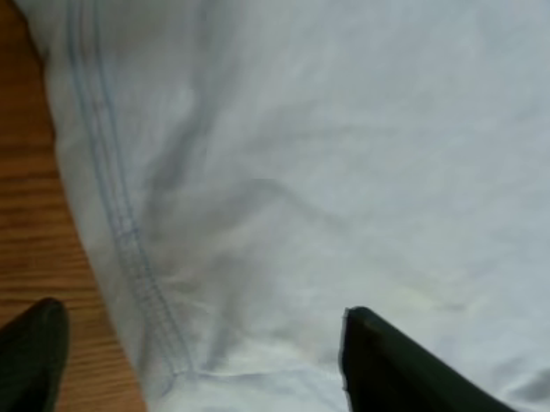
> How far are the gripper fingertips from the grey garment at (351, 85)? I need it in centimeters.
Estimated at 10.5 cm.
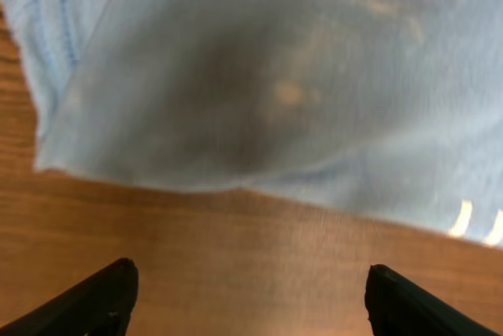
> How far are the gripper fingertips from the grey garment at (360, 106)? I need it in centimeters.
Estimated at 6.9 cm.
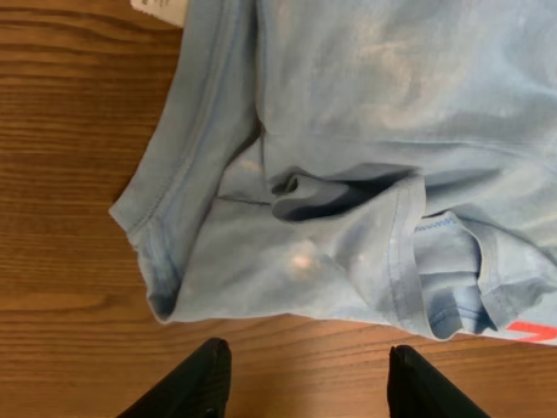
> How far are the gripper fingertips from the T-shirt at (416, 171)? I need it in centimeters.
Estimated at 13.9 cm.
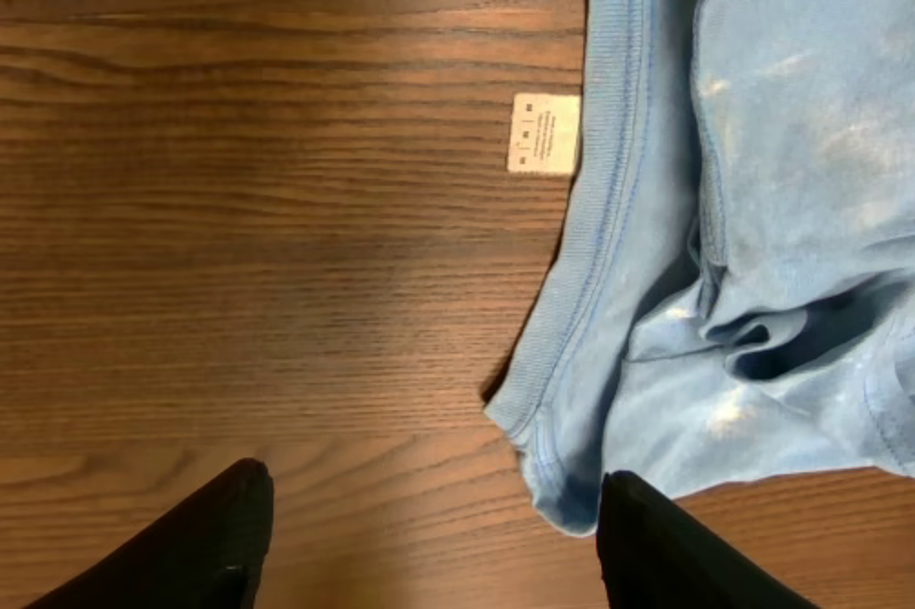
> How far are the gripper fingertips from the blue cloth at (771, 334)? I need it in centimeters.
Estimated at 19.6 cm.
